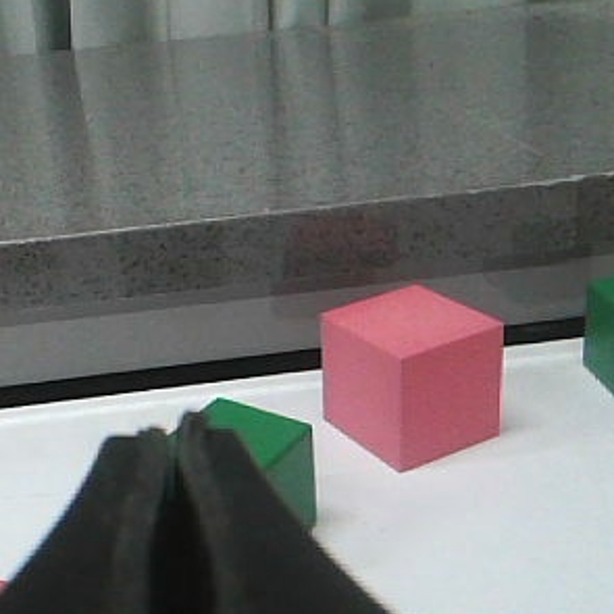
Measure the width of the pink cube at column 413, row 359 from the image. Give it in mm. A rough figure will do. Tell me briefly.
Answer: Looks like 82 mm.
